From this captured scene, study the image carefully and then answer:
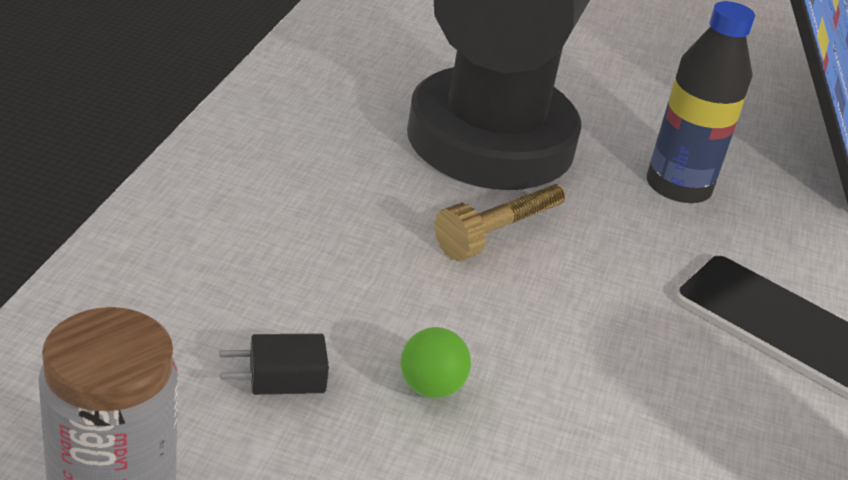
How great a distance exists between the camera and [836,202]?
3.231 feet

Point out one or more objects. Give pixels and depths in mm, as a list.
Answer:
- ball (435, 362): 721 mm
- bottle (703, 107): 904 mm

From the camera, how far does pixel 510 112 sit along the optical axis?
92.2cm

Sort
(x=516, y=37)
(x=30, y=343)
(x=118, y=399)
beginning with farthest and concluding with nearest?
(x=516, y=37) > (x=30, y=343) > (x=118, y=399)

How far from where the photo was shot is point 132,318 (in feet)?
1.977

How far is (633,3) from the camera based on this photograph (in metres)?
1.225

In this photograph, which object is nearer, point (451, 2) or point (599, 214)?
point (451, 2)

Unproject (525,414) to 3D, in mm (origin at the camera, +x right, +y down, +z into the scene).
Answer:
(62, 106, 748)

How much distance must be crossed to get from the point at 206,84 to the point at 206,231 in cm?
154.1

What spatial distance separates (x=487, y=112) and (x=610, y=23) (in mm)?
312

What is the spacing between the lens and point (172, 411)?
60.2 centimetres

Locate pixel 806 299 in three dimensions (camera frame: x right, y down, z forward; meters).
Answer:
(0.269, 0.042, 0.864)

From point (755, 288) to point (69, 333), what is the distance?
490mm

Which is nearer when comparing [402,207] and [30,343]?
[30,343]

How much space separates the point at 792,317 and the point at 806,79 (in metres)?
0.377

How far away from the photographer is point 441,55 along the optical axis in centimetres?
108.8

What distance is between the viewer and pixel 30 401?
2.306 feet

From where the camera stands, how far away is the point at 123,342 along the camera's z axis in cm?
58.9
